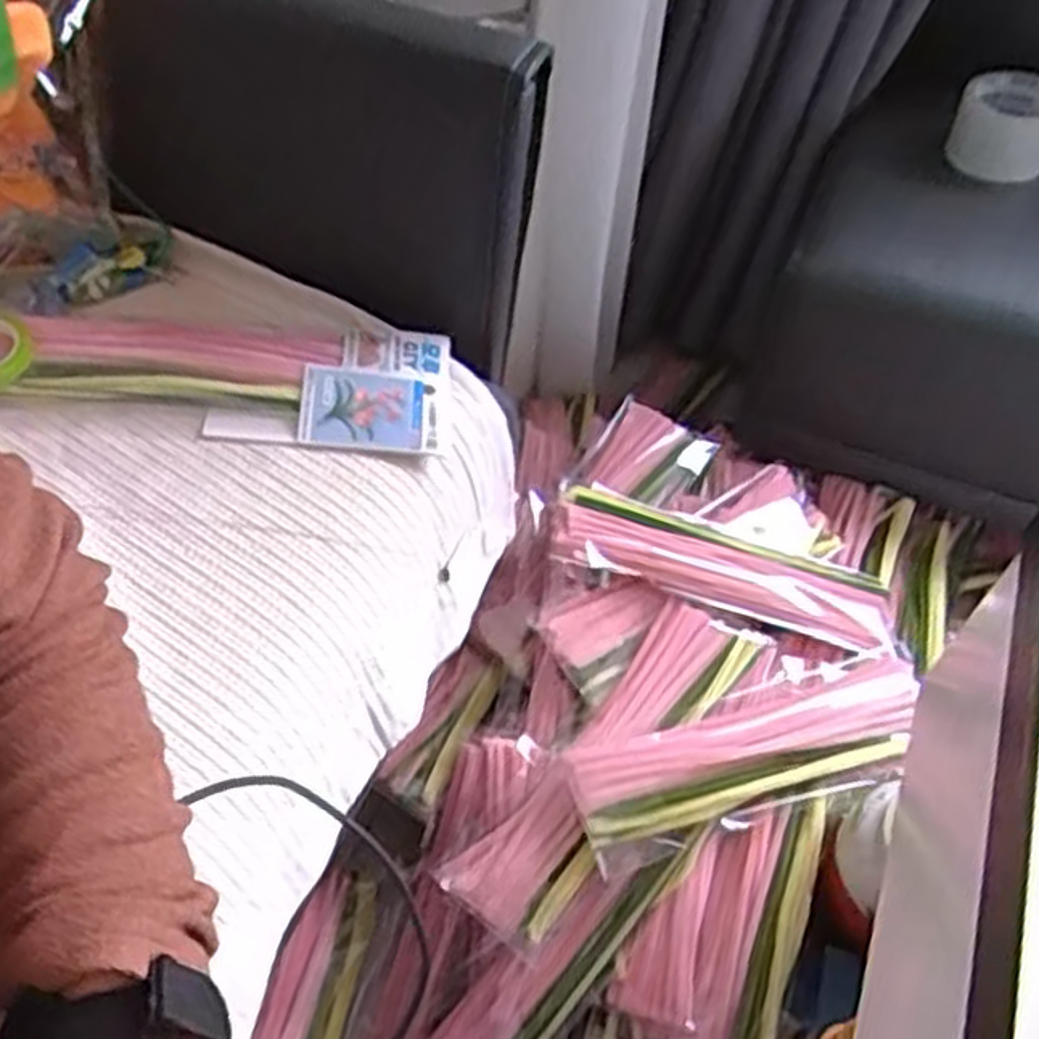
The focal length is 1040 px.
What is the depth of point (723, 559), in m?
0.885
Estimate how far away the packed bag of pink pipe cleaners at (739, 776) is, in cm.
80.2
